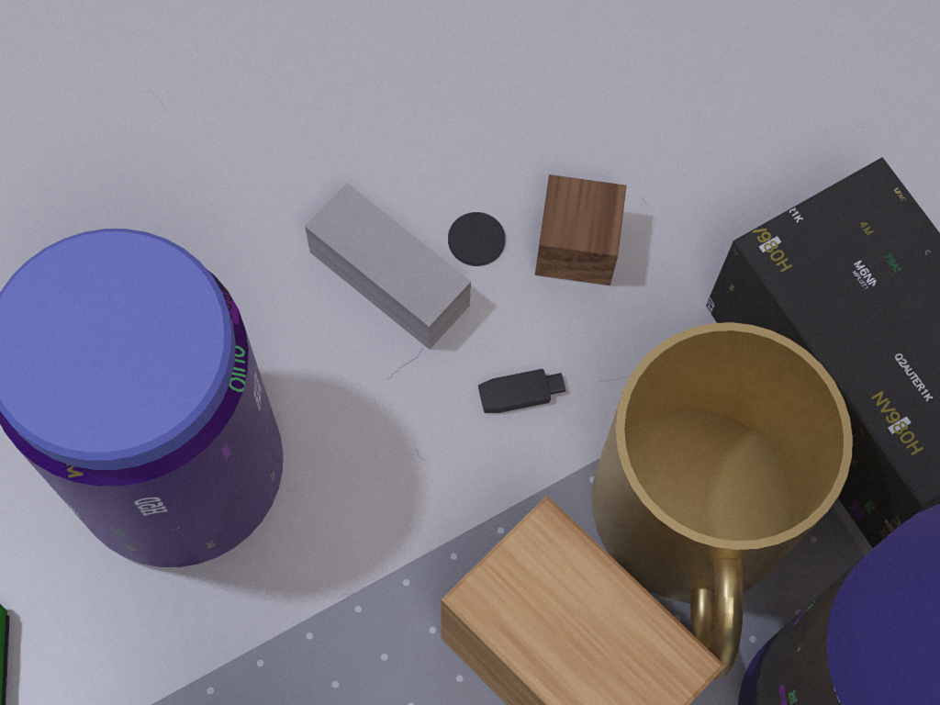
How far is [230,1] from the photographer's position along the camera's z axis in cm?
71.5

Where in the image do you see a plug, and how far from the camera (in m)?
(520, 391), 0.648 m

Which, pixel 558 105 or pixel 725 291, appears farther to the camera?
pixel 558 105

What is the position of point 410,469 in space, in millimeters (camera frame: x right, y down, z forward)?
(-24, 47, 643)

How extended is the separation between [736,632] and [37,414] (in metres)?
0.243

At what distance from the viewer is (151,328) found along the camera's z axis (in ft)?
1.653

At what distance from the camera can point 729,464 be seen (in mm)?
641

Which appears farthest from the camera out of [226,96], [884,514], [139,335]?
[226,96]

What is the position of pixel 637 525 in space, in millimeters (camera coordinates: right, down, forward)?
(59, 61, 567)

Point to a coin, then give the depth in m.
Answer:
(476, 239), 0.675 m

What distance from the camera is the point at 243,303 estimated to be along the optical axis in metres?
0.666

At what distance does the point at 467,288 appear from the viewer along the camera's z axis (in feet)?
2.117

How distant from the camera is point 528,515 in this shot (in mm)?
553

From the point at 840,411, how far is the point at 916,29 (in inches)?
9.53

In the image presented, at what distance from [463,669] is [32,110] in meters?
0.305

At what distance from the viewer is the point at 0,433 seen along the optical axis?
64.5 centimetres

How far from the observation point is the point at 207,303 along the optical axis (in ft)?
1.664

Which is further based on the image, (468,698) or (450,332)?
(450,332)

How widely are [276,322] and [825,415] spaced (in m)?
0.230
